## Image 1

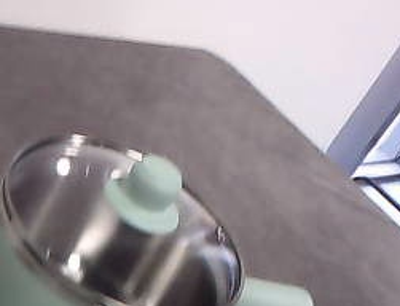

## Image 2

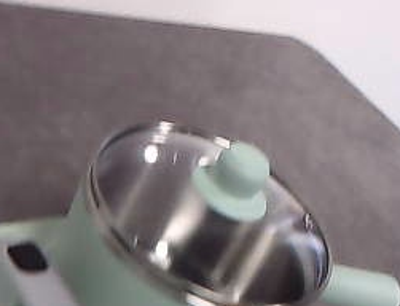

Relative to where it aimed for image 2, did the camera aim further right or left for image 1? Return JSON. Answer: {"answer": "right"}
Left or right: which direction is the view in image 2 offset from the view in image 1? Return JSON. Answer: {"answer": "left"}
